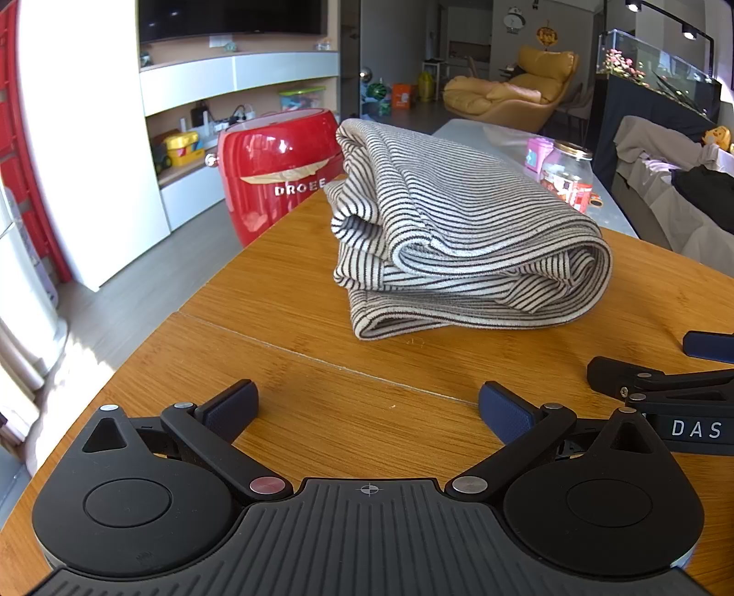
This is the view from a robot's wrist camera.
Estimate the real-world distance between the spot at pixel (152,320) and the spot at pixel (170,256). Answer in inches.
15.9 in
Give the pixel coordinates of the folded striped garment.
(459,229)
